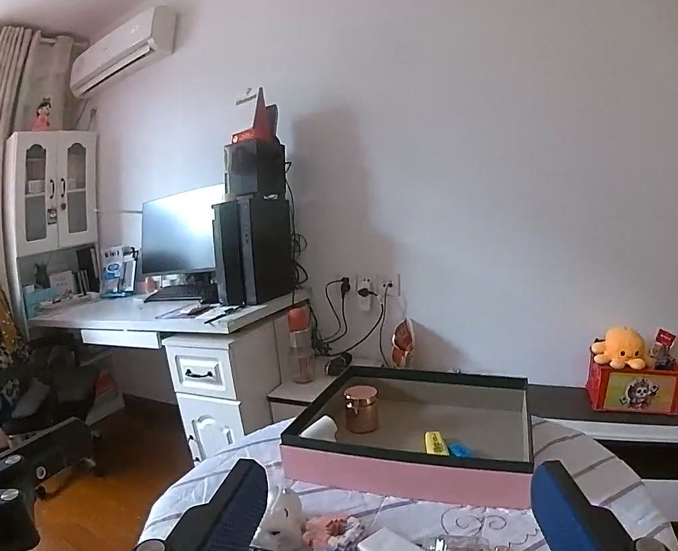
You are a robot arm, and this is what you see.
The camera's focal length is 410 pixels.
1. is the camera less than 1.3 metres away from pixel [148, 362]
No
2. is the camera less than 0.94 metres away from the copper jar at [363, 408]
Yes
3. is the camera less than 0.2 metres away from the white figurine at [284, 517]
No
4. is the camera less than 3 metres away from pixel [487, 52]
Yes
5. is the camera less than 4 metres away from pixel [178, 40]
Yes
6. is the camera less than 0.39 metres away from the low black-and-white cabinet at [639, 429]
No
